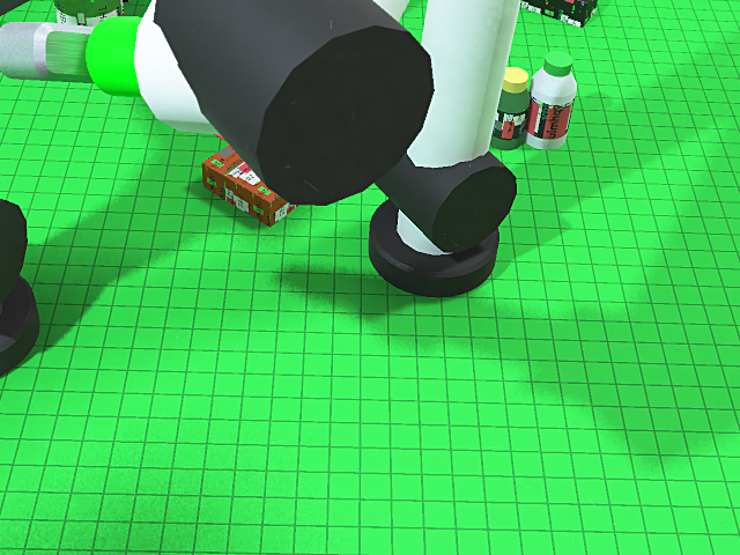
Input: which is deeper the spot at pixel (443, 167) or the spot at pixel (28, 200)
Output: The spot at pixel (28, 200).
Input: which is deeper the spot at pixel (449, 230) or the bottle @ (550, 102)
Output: The bottle @ (550, 102).
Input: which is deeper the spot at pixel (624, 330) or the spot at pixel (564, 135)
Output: The spot at pixel (564, 135).
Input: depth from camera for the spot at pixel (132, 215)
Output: 1.147 m.
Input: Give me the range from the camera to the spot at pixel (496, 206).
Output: 1.043 m.
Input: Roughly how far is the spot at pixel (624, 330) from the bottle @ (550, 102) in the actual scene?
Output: 0.284 m.
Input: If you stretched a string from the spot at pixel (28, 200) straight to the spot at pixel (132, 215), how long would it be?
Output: 0.110 m.
